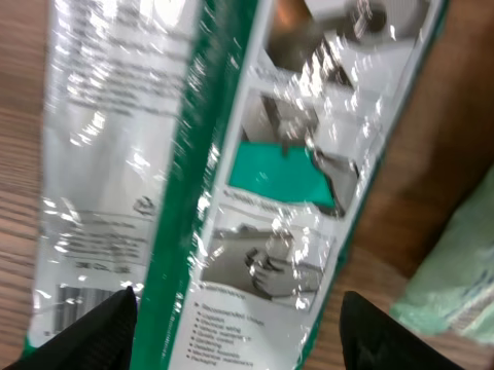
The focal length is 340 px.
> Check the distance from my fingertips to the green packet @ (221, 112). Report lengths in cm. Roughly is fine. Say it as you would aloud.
seven centimetres
